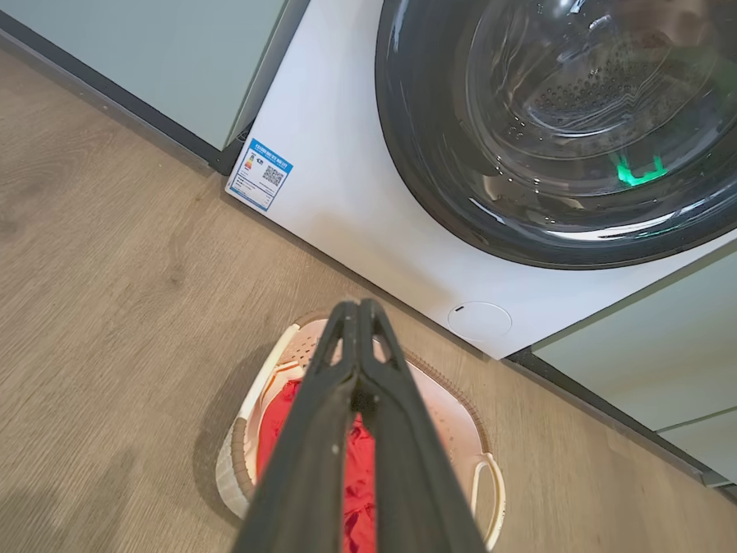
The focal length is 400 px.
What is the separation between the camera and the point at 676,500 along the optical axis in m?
0.965

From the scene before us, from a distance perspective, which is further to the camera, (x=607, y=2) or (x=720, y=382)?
(x=720, y=382)

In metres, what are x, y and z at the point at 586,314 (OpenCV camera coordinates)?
(0.360, 0.062, 0.666)

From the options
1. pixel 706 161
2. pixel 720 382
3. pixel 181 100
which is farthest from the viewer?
pixel 720 382

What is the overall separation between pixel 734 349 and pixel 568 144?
0.523 meters

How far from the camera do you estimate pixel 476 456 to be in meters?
0.501

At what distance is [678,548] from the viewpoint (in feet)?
2.847

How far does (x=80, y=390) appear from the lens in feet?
1.407

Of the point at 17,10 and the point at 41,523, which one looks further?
the point at 17,10

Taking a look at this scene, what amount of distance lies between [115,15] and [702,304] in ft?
3.070

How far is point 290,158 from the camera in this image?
0.571m

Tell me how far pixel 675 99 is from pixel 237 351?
0.604 m

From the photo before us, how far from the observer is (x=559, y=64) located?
1.408 ft

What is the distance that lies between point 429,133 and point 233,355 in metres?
0.380

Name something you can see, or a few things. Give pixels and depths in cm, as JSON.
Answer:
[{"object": "basket", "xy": [457, 421], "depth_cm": 52.9}]

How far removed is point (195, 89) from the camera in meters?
0.539

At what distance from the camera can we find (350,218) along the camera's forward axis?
625mm

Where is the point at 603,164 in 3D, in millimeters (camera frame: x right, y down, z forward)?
(291, -139, 490)
